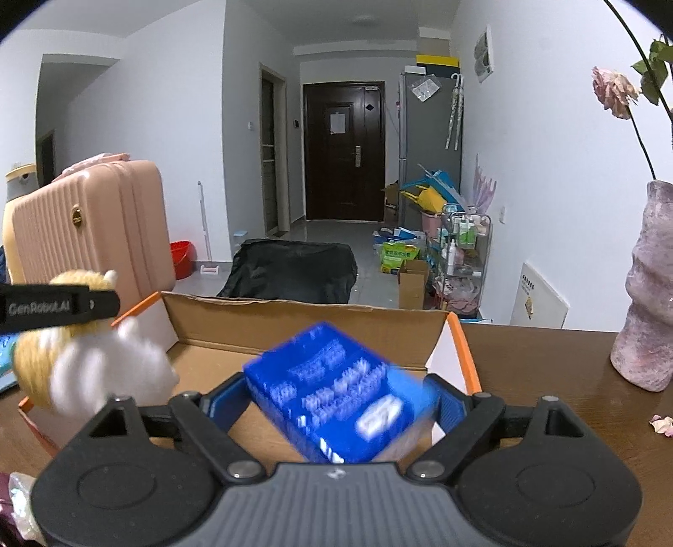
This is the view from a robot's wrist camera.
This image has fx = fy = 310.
[request] Where in the image can you see a cardboard box? Don't guess: give none if it isn't shown.
[reply] column 294, row 311
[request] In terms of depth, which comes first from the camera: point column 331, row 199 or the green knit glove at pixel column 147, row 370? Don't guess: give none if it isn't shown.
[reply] none
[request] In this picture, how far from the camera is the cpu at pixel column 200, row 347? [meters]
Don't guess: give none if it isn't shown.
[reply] none
[request] Where in the image do you see the brown table, and how far from the camera (in meters)? Don't guess: give none if it isn't shown.
[reply] column 547, row 378, 0.28 meters
